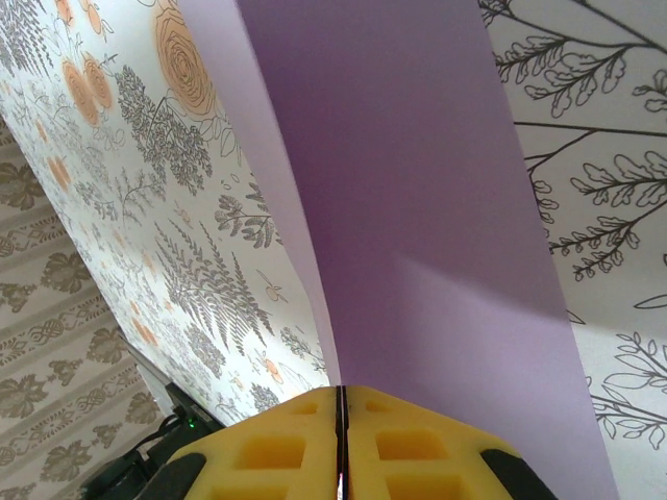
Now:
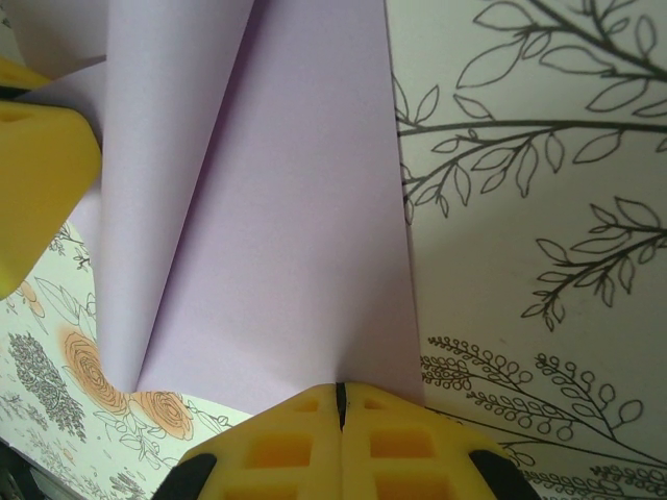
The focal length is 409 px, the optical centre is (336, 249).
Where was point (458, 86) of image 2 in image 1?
[604, 382]
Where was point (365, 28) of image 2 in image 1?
[539, 334]
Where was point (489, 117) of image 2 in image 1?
[627, 403]
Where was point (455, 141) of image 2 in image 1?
[603, 406]
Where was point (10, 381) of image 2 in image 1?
[248, 406]
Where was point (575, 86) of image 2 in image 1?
out of view
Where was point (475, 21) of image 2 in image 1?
[616, 357]
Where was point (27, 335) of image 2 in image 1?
[266, 388]
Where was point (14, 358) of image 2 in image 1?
[253, 396]
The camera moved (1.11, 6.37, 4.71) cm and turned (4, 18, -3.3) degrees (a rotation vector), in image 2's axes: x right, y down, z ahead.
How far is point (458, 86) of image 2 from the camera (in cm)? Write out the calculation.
Same point in image 1: (604, 382)
Lens distortion: small
Corrected for the turn = (604, 382) rotated by (-4, -18, 3.3) degrees = (444, 405)
Shift in y = 405 - 86 = 319 px
Pixels from centre = 405 - 249 = 156 px
Depth = (focal length × move down - pixels from centre × move ahead) / shift = (409 × 6.37 - 156 × 4.71) / 319 = (2605.33 - 734.76) / 319 = 1870.57 / 319 = 5.9 cm
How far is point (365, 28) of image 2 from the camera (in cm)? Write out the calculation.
Same point in image 1: (539, 334)
Lens distortion: small
Corrected for the turn = (539, 334) rotated by (-4, -18, 3.3) degrees = (393, 362)
Shift in y = 362 - 28 = 334 px
Pixels from centre = 362 - 249 = 113 px
Depth = (focal length × move down - pixels from centre × move ahead) / shift = (409 × 6.37 - 113 × 4.71) / 334 = (2605.33 - 532.23) / 334 = 2073.1 / 334 = 6.2 cm
